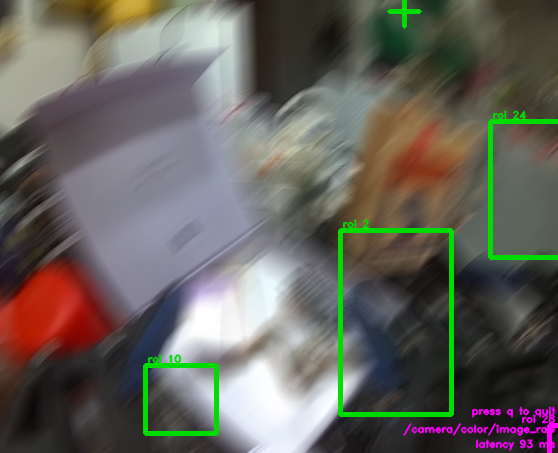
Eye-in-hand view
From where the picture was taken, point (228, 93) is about 84.1 centimetres away.
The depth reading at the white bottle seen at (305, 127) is 44.0 centimetres.
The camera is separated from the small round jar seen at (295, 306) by 29.0 centimetres.
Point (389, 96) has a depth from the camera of 62.2 centimetres.
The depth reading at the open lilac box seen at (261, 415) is 20.7 centimetres.
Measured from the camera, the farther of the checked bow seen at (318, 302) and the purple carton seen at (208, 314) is the checked bow.
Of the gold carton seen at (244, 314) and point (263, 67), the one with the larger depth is point (263, 67).
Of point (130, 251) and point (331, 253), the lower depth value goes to point (130, 251).
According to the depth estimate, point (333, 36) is 163.5 centimetres from the camera.
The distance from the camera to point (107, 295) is 22.7 centimetres.
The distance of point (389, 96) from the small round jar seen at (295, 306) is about 66.5 centimetres.
